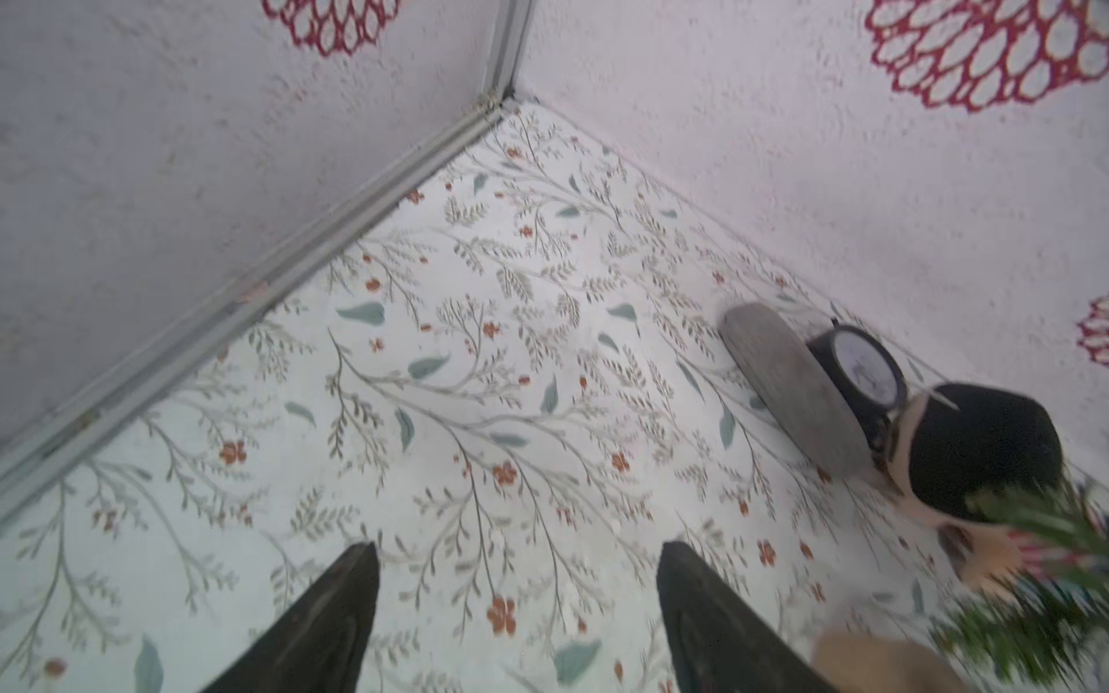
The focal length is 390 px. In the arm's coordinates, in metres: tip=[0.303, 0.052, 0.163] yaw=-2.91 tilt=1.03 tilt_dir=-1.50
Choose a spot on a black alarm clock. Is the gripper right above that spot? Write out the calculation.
Black alarm clock: at (856, 362)
Where the gripper would land: (455, 578)
Gap right in the image ≈ 0.362 m
Gap up in the image ≈ 0.170 m
Image right, in the arm's axes = (cos(yaw), sin(yaw)) = (cos(-2.91), sin(-2.91)) = (-0.973, -0.230)
Image up, in the arm's axes = (-sin(yaw), cos(yaw)) = (0.230, -0.973)
Move = gap right × image right + gap up × image up = 0.362 × (-0.973, -0.230) + 0.170 × (0.230, -0.973) = (-0.313, -0.249) m
New position = tip + move = (0.303, 0.052) + (-0.313, -0.249) = (-0.010, -0.197) m
Length of the move = √((-0.313)² + (-0.249)²) = 0.400 m
Lined up (within 0.02 m)? 0.400 ≥ 0.02, so no
